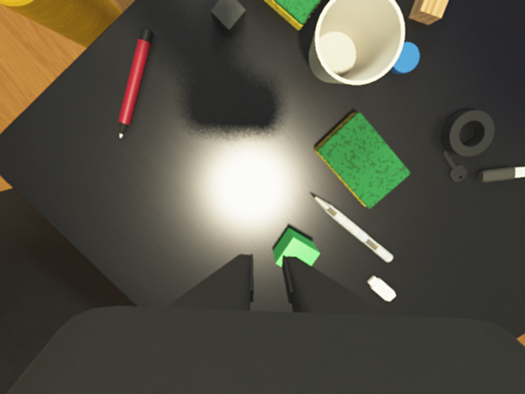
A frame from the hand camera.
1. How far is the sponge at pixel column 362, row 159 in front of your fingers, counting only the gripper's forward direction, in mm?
277 millimeters
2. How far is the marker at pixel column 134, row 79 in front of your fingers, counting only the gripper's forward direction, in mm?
286 millimeters
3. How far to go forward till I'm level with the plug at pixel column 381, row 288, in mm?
278 millimeters
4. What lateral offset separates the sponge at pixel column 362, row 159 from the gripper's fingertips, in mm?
right 132 millimeters
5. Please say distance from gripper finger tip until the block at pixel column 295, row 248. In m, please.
0.279 meters
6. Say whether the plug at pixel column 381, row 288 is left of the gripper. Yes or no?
no
